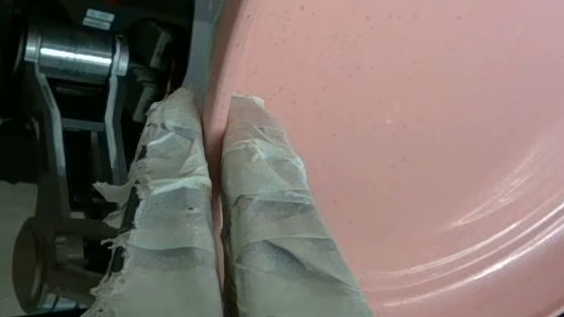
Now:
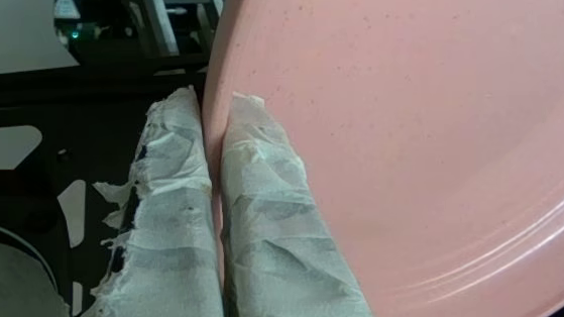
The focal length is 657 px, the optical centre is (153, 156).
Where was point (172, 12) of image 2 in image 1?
[68, 134]
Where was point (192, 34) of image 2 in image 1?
[82, 155]
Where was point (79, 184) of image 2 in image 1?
out of view
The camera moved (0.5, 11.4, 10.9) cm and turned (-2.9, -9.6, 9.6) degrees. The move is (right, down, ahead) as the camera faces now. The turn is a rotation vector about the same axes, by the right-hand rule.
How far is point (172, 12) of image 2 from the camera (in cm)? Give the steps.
Same point in image 1: (68, 134)
Lens distortion: small
With the camera's turn undone = (68, 134) rotated by (2.9, 9.6, -9.6) degrees = (173, 106)
Shift in y = 106 - 12 = 94 px
Pixels from centre = 106 - 156 = -50 px
Depth = (focal length * move down - pixels from centre * move ahead) / shift = (657 * 11.4 - (-50) * 10.9) / 94 = (7489.8 - (-545)) / 94 = 8034.8 / 94 = 85.5 cm
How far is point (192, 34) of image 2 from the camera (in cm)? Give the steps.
Same point in image 1: (82, 155)
Lens distortion: small
With the camera's turn undone = (82, 155) rotated by (2.9, 9.6, -9.6) degrees = (190, 124)
Shift in y = 124 - 34 = 90 px
Pixels from centre = 124 - 156 = -32 px
Depth = (focal length * move down - pixels from centre * move ahead) / shift = (657 * 11.4 - (-32) * 10.9) / 90 = (7489.8 - (-348.8)) / 90 = 7838.6 / 90 = 87.1 cm
